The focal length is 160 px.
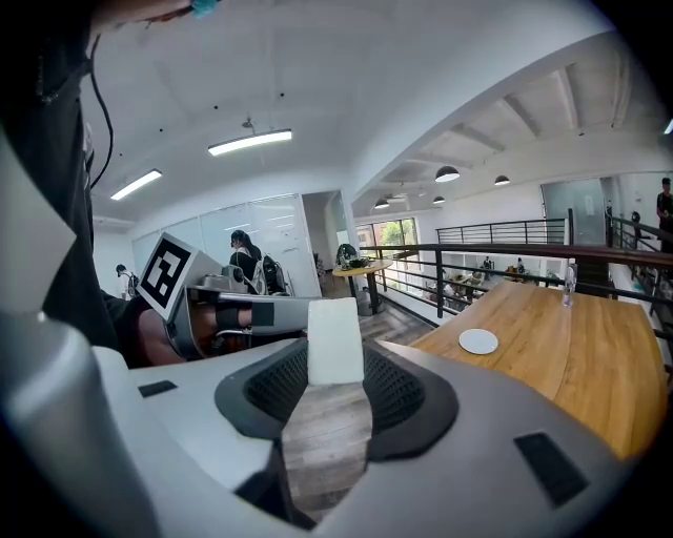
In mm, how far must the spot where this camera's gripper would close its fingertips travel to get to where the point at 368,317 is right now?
2379

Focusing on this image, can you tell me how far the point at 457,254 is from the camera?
23.278ft

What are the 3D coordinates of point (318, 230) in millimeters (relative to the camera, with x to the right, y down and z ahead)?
(-684, -1220, 5594)

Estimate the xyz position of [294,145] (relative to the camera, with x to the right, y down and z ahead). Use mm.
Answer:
(-861, -2433, 2747)

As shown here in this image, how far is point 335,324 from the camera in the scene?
108mm

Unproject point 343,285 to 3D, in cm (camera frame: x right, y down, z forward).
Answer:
(16.5, 55.9, 426.2)

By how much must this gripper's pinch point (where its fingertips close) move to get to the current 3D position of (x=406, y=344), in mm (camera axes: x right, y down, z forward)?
(750, 802, 1420)

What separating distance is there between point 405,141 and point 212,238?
3625 mm

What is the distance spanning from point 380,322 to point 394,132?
8.247 feet

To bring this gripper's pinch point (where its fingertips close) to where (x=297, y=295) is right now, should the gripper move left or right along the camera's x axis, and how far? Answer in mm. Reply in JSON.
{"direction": "left", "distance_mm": 825}

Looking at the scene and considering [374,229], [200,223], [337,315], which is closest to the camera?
[337,315]

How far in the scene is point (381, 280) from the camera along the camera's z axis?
331.6 cm

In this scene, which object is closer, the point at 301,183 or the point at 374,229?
the point at 301,183

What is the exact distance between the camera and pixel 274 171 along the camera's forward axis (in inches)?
112.16

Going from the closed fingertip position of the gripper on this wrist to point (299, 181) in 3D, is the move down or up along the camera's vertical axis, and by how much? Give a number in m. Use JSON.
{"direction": "up", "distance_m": 1.764}

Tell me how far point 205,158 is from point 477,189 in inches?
340.87

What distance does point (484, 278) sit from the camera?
635.2cm

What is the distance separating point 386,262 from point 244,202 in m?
2.90

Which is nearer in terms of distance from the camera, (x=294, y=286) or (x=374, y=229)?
(x=294, y=286)

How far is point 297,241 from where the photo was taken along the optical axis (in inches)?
124.25

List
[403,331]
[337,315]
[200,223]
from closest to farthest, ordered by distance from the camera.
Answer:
[337,315], [403,331], [200,223]

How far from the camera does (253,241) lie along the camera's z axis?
293.9cm

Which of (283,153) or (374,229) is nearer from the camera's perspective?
(283,153)

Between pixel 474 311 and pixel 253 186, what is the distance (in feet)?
12.08

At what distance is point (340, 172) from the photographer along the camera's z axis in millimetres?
3184

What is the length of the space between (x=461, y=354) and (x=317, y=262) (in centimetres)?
406.2

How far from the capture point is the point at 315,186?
309.8 centimetres
